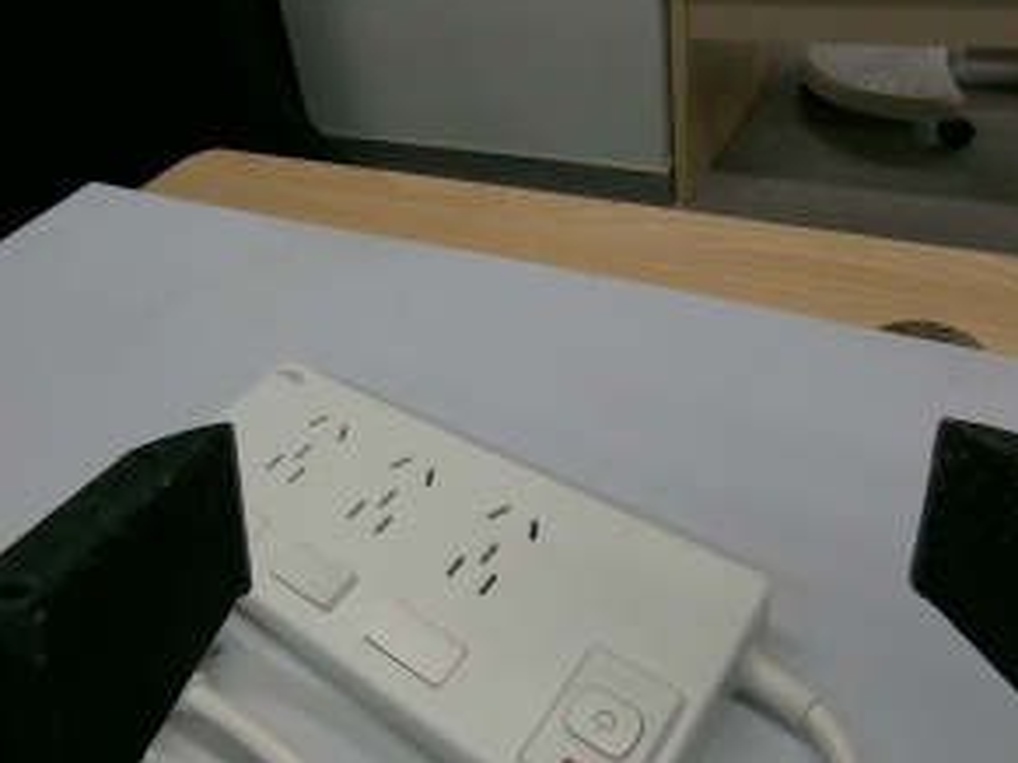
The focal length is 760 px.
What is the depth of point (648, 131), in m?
1.41
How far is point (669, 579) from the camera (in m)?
0.22
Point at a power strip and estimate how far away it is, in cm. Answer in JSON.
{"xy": [536, 628], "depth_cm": 21.4}
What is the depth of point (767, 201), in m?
1.44
